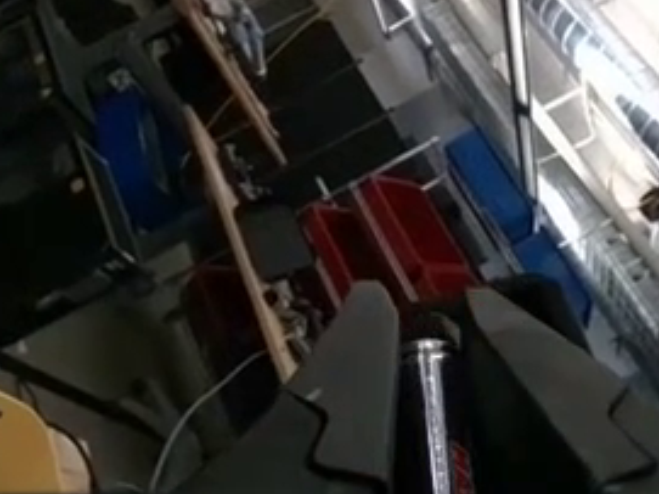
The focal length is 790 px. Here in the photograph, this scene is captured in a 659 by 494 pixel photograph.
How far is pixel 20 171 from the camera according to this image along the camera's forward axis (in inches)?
101.36

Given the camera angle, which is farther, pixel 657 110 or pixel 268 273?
pixel 657 110

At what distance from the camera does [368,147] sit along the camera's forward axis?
4187mm

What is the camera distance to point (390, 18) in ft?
16.288

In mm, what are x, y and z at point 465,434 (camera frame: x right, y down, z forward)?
(17, 23, 99)

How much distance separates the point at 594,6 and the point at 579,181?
98.6 cm

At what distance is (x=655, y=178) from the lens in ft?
13.437

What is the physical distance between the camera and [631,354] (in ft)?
13.935

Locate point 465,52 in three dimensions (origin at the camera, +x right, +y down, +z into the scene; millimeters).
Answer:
(832, -1183, 4685)

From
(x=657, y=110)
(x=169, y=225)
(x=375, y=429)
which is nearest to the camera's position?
(x=375, y=429)

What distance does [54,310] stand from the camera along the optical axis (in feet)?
7.872

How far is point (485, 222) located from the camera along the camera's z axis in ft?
12.617

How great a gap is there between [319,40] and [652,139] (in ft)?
6.593

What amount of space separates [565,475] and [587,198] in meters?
4.561

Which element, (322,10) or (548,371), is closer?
(548,371)

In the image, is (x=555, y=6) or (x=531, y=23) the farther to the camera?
(x=531, y=23)

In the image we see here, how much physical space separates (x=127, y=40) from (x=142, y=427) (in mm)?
1600

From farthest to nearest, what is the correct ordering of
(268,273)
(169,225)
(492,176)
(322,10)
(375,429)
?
(322,10), (492,176), (169,225), (268,273), (375,429)

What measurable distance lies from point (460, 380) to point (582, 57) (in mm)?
4249

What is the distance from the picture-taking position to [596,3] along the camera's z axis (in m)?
4.024

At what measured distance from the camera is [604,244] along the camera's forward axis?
13.951 feet

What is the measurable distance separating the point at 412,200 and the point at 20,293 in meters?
1.946

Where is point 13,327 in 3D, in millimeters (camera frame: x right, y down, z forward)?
(-930, 233, 2378)
